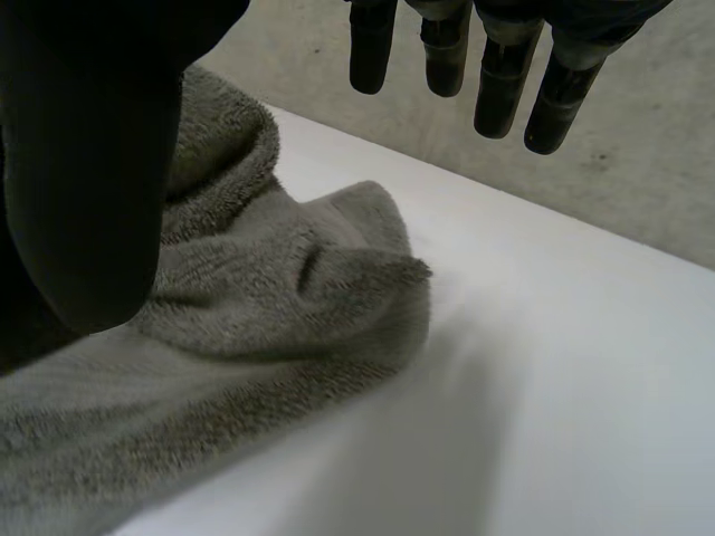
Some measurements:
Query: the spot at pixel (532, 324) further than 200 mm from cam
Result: Yes
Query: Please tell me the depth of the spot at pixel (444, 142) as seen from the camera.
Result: 60.1 cm
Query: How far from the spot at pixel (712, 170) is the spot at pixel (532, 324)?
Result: 27.8 cm
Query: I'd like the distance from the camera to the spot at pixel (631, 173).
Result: 49.6 cm
